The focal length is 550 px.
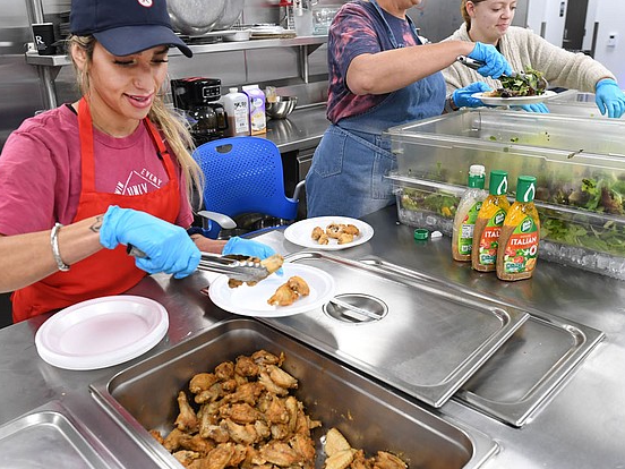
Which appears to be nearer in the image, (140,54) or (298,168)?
(140,54)

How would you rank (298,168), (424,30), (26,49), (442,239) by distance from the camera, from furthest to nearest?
(424,30) > (298,168) > (26,49) > (442,239)

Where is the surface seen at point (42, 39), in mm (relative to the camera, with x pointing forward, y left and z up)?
(2738, 1349, 976)

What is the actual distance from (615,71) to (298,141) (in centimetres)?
524

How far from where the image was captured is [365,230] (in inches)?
67.7

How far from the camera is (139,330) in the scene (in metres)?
1.23

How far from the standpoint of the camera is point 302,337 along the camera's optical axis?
47.2 inches

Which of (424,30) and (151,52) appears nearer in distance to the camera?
(151,52)

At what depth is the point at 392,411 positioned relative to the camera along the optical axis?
3.35 ft

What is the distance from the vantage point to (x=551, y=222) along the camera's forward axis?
58.7 inches

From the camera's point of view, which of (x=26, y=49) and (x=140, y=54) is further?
(x=26, y=49)

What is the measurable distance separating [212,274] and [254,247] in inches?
5.8

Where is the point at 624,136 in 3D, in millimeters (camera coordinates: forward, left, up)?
(1580, -902, 283)

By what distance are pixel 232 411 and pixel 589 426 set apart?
65 cm

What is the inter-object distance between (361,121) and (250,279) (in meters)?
1.20

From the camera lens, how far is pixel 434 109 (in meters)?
2.31

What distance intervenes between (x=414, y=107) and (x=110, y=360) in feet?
5.21

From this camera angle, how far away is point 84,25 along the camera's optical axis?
51.0 inches

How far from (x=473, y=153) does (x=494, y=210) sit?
0.26 m

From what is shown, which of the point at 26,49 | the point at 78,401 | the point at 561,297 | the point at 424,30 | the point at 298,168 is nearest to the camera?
the point at 78,401

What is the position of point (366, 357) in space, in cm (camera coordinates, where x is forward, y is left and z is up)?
(112, -11, -25)

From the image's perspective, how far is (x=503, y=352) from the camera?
3.73ft

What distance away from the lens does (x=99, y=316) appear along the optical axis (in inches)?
50.6
